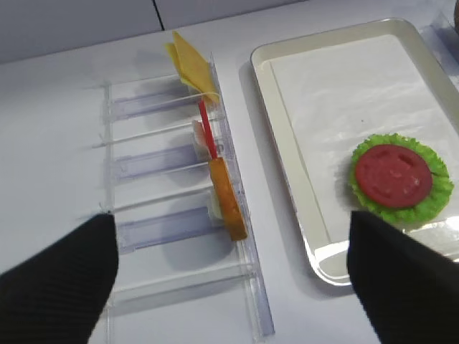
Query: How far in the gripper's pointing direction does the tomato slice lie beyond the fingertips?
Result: 272mm
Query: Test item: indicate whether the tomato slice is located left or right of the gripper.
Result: Right
